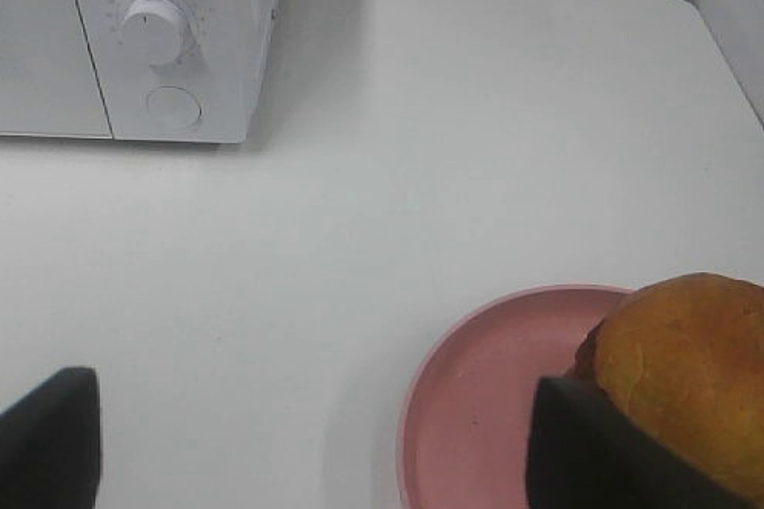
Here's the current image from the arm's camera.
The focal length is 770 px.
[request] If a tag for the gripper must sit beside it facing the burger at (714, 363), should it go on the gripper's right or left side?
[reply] right
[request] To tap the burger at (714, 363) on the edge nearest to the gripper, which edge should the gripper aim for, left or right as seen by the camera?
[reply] left
